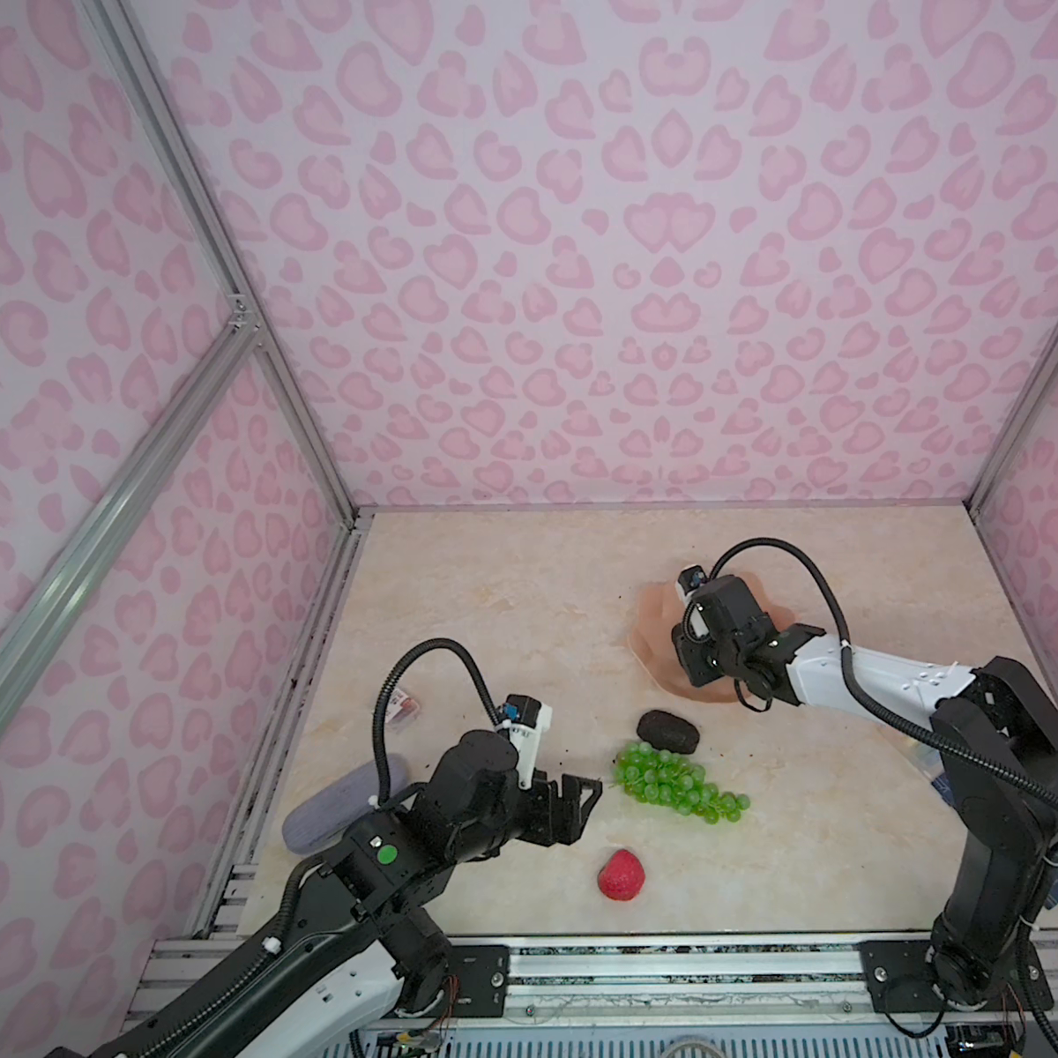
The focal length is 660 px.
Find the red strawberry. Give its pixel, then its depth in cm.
(622, 875), 77.7 cm
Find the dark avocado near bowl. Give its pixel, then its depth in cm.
(659, 728), 90.6 cm
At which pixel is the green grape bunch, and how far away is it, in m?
(661, 777), 0.856 m
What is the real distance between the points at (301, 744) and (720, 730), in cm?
60.6
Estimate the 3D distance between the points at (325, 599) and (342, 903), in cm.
74.6
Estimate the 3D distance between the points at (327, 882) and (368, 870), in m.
0.031
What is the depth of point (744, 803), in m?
0.869
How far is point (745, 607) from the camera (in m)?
0.741
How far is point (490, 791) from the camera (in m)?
0.583
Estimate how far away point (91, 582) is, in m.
0.650
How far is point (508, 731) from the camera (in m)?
0.664
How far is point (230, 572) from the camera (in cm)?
94.4
